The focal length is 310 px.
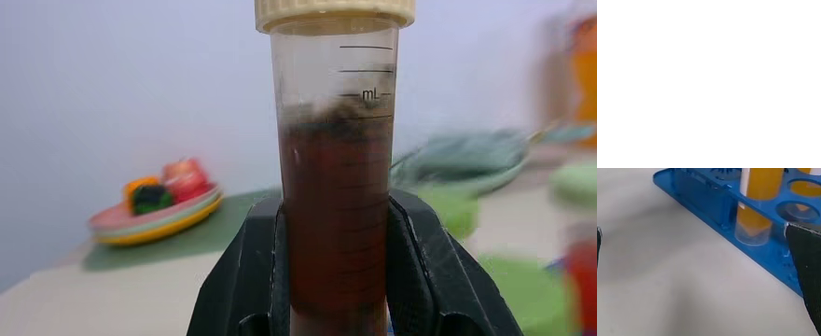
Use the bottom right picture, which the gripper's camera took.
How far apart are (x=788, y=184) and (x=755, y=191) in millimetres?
43

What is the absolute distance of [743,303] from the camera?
20.6 centimetres

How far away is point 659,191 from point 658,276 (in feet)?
0.40

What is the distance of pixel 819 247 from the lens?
0.09 metres

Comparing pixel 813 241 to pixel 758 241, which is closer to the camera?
pixel 813 241

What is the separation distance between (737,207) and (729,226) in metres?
0.02

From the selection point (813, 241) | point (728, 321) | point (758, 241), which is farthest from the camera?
point (758, 241)

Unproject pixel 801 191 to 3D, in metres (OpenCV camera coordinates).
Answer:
(0.069, -0.045, 0.244)

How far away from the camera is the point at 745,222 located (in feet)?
0.76

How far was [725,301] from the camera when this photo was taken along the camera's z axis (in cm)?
20.7

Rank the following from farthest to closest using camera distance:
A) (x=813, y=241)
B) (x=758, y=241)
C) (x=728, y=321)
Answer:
(x=758, y=241) → (x=728, y=321) → (x=813, y=241)

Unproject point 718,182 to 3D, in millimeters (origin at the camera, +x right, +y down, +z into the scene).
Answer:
(7, -52, 235)

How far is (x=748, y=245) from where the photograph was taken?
0.24 m

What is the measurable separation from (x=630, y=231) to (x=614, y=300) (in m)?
0.08

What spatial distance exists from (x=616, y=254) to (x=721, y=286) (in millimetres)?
84

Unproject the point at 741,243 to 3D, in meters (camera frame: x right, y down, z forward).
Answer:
(0.024, -0.007, 0.244)

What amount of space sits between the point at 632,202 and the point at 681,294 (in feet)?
0.41

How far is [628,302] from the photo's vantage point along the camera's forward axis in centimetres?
19.9

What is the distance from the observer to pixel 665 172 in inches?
13.01

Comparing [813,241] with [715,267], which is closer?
[813,241]

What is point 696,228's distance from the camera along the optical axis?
10.44 inches

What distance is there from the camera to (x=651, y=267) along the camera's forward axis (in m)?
0.23
